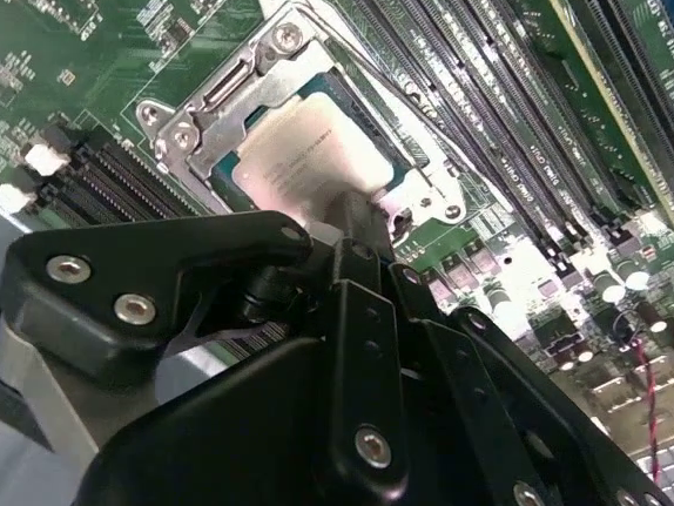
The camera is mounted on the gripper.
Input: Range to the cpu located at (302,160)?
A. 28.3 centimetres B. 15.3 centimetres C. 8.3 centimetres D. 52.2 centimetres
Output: B.
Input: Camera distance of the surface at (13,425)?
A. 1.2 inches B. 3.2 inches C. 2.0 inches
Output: B.
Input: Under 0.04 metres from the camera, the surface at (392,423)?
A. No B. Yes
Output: A.
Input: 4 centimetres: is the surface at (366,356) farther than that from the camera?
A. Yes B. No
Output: A.
